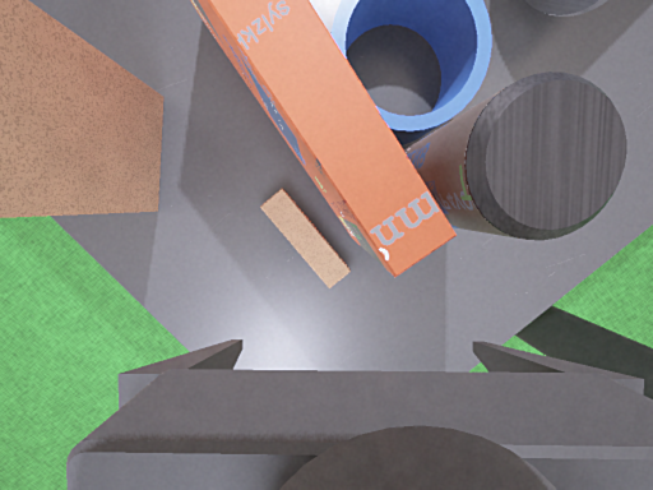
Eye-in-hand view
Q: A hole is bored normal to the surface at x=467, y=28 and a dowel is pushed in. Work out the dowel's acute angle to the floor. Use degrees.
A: 0°
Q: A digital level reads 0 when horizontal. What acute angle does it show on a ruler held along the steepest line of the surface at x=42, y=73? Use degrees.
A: 90°
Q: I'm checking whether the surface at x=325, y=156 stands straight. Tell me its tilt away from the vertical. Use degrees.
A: 89°
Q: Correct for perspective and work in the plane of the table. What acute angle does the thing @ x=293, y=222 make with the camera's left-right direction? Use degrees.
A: 51°
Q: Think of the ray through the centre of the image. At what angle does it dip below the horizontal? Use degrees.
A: 82°
